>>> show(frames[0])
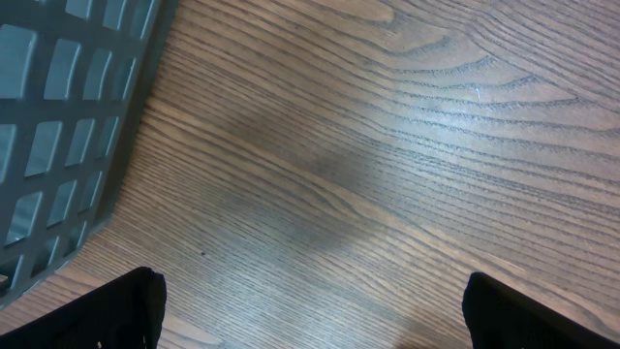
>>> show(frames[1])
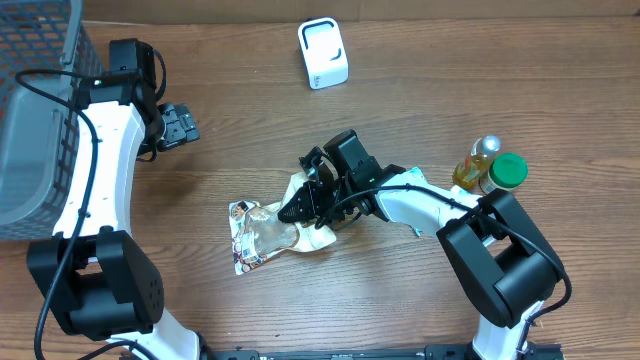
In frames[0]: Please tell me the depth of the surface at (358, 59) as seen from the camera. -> 21.3 cm
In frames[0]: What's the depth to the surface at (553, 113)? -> 20.7 cm
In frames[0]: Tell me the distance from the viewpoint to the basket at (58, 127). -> 14.2 cm
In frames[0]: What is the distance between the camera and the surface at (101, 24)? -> 14.2 cm
